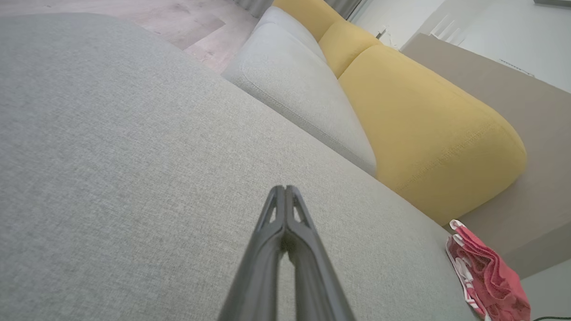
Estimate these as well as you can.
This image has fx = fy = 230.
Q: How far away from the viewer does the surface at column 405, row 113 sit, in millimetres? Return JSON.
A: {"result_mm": 868}
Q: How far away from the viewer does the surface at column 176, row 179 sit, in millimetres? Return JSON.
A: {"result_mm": 199}
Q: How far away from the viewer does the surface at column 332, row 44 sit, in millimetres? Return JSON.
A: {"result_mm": 2086}
